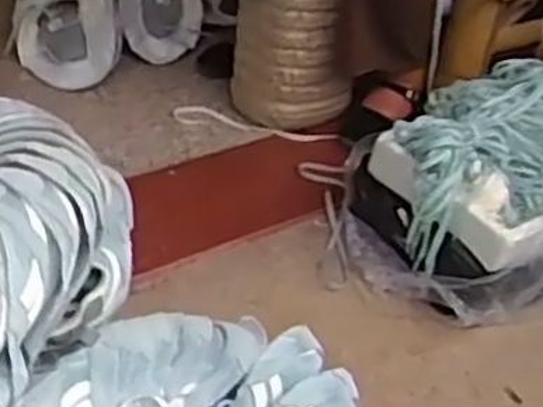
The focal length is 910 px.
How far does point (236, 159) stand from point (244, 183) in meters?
0.060

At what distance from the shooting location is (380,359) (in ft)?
3.962

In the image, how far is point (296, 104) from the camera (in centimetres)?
151.1

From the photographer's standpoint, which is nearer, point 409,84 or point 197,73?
point 409,84

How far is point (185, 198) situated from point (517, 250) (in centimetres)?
47.3

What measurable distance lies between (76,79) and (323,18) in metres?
0.455

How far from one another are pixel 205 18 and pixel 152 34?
0.112 meters

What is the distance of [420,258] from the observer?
4.115 feet

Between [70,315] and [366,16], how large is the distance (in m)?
0.740

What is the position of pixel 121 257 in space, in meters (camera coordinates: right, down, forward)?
(-0.163, 0.059, 0.981)

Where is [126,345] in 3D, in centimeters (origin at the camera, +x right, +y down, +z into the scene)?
(-15.2, 15.0, 94.6)

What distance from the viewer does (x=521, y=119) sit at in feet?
4.307

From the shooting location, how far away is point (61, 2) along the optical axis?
1659mm

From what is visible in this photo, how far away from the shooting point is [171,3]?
1.814m

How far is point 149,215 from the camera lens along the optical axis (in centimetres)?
132.3

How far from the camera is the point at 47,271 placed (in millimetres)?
807

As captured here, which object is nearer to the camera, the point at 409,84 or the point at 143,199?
the point at 143,199

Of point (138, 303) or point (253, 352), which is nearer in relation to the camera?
point (253, 352)

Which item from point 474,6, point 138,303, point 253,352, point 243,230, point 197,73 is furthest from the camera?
point 197,73

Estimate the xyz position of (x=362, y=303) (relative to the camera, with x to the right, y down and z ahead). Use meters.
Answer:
(0.127, 0.140, 1.281)

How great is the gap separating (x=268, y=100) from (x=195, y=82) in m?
0.186

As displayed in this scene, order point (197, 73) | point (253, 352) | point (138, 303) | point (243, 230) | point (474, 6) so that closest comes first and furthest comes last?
point (253, 352)
point (138, 303)
point (243, 230)
point (474, 6)
point (197, 73)

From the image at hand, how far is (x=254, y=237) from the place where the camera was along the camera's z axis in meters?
1.327
